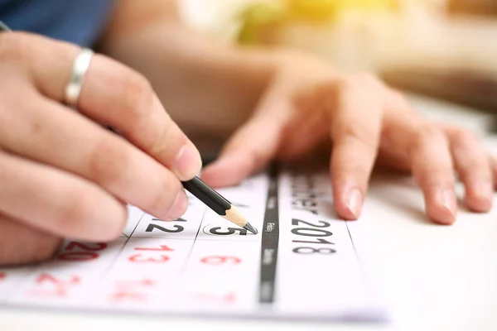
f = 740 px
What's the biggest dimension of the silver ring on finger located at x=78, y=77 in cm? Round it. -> about 2 cm
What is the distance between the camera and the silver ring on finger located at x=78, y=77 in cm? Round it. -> about 24 cm
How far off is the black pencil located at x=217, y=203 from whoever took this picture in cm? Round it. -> about 26 cm
